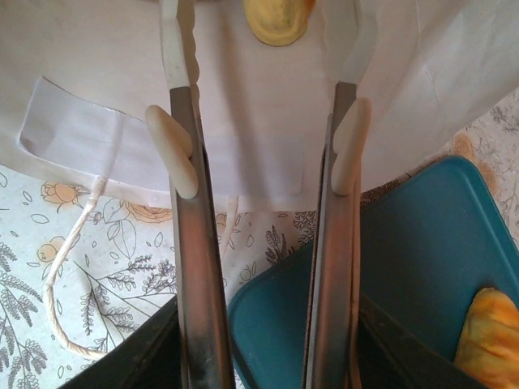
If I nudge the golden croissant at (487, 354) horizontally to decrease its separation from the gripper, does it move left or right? left
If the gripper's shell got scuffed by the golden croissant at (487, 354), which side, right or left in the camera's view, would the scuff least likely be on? left
